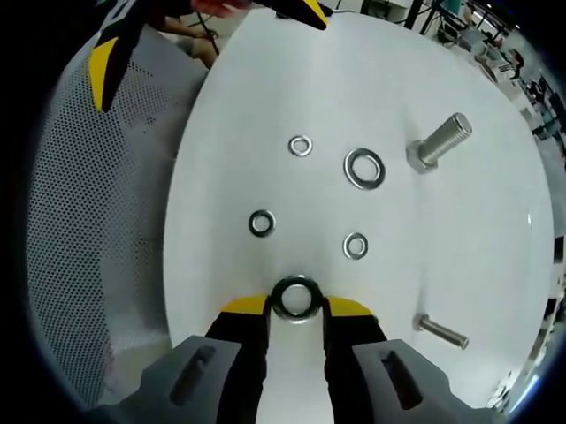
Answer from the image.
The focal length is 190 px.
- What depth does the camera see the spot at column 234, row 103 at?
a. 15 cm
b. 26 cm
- a. 15 cm
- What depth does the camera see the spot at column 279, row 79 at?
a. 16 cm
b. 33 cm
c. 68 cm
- a. 16 cm
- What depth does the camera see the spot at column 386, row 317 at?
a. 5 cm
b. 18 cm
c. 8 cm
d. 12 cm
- d. 12 cm
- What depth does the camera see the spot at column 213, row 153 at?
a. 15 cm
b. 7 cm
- a. 15 cm
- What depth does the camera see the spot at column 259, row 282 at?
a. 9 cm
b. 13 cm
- b. 13 cm
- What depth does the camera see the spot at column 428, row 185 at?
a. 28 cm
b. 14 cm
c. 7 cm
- b. 14 cm
